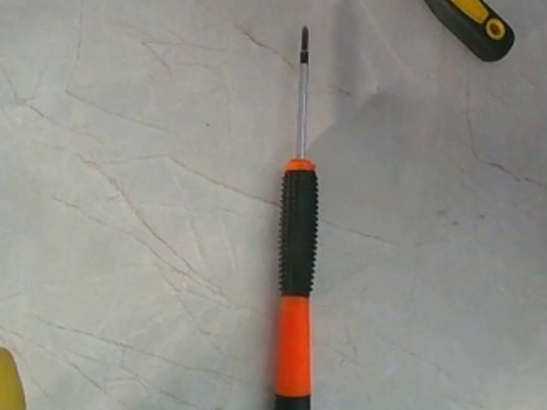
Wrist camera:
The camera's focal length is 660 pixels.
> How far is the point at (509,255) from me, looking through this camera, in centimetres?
25.5
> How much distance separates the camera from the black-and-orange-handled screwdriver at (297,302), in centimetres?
22.3
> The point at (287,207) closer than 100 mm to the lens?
nope
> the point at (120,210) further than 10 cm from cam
yep
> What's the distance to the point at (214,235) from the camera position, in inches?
9.0
